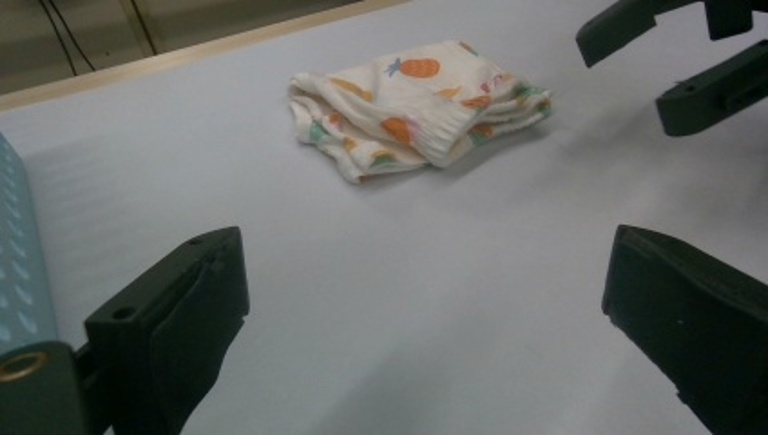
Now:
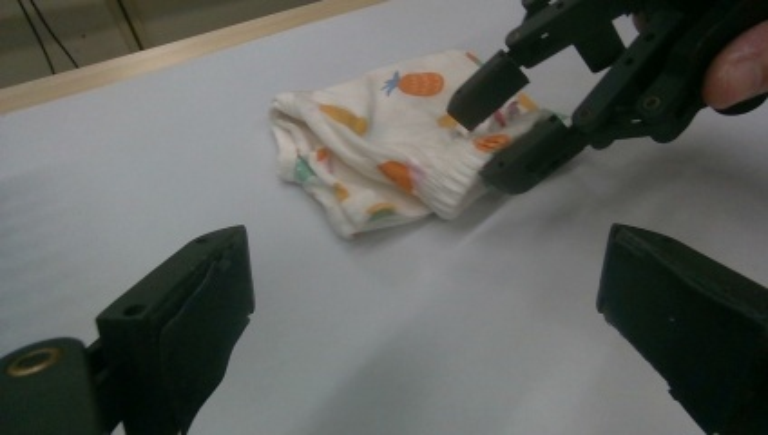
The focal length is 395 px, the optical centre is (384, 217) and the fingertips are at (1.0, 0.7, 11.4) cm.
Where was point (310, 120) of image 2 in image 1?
[324, 90]
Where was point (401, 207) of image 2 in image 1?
[400, 156]
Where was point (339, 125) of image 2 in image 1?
[348, 93]
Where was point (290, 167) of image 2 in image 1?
[306, 130]
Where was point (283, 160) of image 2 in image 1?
[300, 124]
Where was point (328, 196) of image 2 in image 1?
[338, 149]
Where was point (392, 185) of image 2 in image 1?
[393, 141]
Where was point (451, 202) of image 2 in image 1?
[443, 148]
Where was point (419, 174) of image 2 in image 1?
[415, 127]
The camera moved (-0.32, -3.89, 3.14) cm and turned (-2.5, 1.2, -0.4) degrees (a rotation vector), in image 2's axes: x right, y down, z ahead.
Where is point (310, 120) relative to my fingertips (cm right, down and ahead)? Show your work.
Match in image 1: (324, 90)
Lens distortion: small
Without the rotation = (324, 90) rotated by (2.5, -1.2, 0.4) degrees = (315, 70)
Shift in y = 70 - 120 = -50 px
Pixels from centre = 70 - 217 = -147 px
Depth = (focal length * move down - pixels from centre * move ahead) / shift = (395 * (-3.89) - (-147) * 3.14) / (-50) = (-1536.55 - (-461.58)) / (-50) = -1074.97 / (-50) = 21.5 cm
Right of the camera = (x - centre x) * depth / focal length = (310 - 384) * 21.5 / 395 = -4.0 cm
Down from the camera = (y - centre y) * depth / focal length = (120 - 217) * 21.5 / 395 = -5.3 cm
From the fingertips = (right, down, depth) - fingertips = (-4.0, -5.3, 21.5) - (1.0, 0.7, 11.4) = (-5.0, -6.0, 10.1) cm
Between the fingers? no
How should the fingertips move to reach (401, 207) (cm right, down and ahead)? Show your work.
Match in image 1: (400, 156)
Lens distortion: small
Without the rotation = (400, 156) rotated by (2.5, -1.2, 0.4) degrees = (392, 138)
Shift in y = 138 - 207 = -69 px
Pixels from centre = 138 - 217 = -79 px
Depth = (focal length * move down - pixels from centre * move ahead) / shift = (395 * (-3.89) - (-79) * 3.14) / (-69) = (-1536.55 - (-248.06)) / (-69) = -1288.49 / (-69) = 18.7 cm
Right of the camera = (x - centre x) * depth / focal length = (401 - 384) * 18.7 / 395 = 0.8 cm
Down from the camera = (y - centre y) * depth / focal length = (207 - 217) * 18.7 / 395 = -0.5 cm
From the fingertips = (right, down, depth) - fingertips = (0.8, -0.5, 18.7) - (1.0, 0.7, 11.4) = (-0.2, -1.2, 7.3) cm
Between the fingers? no
